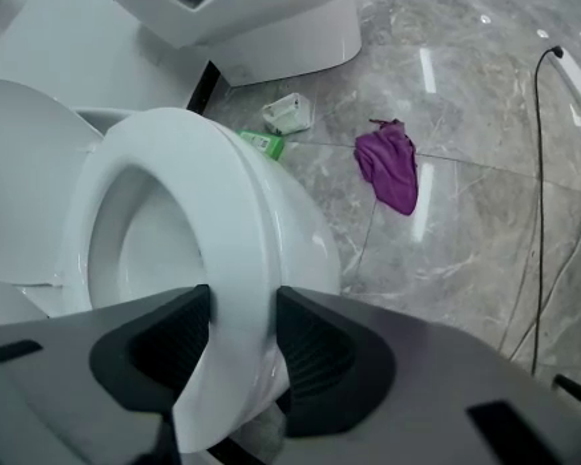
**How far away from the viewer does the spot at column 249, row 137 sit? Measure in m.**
Maybe 0.60m.

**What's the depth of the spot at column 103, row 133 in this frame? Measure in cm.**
It's about 23cm away.

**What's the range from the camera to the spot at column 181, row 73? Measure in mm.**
Looks like 609mm.

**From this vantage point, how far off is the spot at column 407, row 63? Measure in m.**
0.45m.

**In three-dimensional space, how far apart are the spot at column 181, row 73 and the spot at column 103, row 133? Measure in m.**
Best guess: 0.66m.

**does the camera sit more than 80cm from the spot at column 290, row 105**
No

